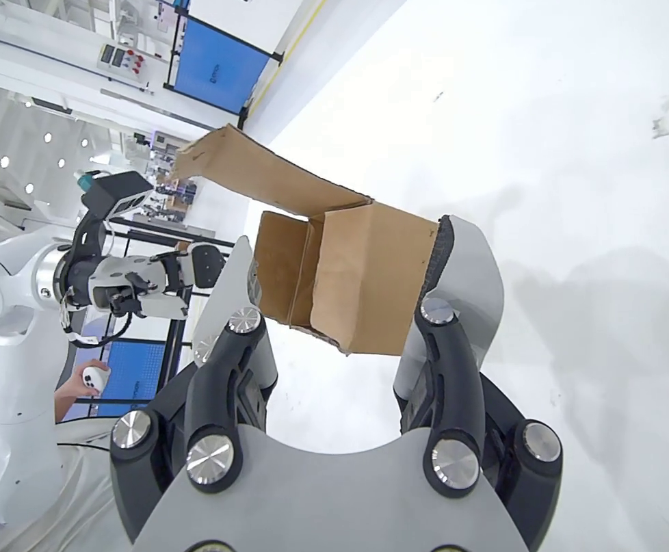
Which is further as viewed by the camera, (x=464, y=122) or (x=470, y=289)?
(x=464, y=122)

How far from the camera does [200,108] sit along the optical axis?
3.523m

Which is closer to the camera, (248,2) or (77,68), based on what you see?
(248,2)

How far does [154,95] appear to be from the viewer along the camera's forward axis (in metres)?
3.337

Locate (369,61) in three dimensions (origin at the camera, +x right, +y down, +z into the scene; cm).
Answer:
(3.8, -26.9, 38.8)

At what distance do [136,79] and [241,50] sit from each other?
134.3 cm

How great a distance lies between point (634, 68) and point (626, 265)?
0.319 feet

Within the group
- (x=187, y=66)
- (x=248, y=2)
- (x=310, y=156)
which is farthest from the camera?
(x=187, y=66)

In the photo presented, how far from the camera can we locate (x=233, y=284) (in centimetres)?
10.9

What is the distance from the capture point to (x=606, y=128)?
14.6cm

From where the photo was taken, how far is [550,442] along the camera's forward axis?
0.069 metres

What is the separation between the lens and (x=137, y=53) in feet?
10.526

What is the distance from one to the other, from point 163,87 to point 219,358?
4.275 metres

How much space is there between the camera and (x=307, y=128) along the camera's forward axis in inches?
20.91

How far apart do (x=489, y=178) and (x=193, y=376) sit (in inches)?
8.02

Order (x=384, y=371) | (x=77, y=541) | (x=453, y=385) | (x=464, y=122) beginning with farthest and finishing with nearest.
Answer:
1. (x=77, y=541)
2. (x=384, y=371)
3. (x=464, y=122)
4. (x=453, y=385)

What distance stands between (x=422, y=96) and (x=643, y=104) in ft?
0.611

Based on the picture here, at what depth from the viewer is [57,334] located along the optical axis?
399mm

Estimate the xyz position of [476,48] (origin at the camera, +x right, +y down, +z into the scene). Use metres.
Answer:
(0.108, -0.174, 0.230)

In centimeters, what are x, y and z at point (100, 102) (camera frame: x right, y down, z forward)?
(-238.3, -172.4, 313.9)

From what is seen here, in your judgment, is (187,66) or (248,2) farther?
(187,66)

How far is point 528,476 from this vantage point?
2.48 inches

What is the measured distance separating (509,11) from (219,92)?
3711 millimetres
